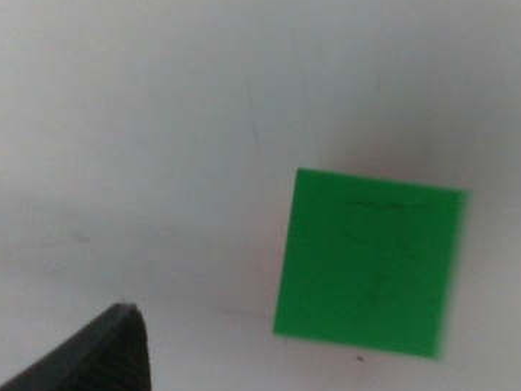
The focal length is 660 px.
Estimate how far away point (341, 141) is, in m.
0.290
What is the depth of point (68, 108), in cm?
29.0
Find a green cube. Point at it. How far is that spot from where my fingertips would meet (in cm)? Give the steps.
Where the fingertips would meet: at (347, 358), depth ≈ 11.9 cm
Green cube: at (369, 260), depth ≈ 19.3 cm
Ahead = object depth − fingertip depth = 19.3 − 11.9 = 7.4 cm
Right of the fingertips ≈ 1.1 cm
Down from the fingertips ≈ -0.9 cm
Distance = √(ahead² + right² + down²) = √(7.4² + 1.1² + (-0.9)²) = 7.5 cm
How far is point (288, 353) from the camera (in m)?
0.284
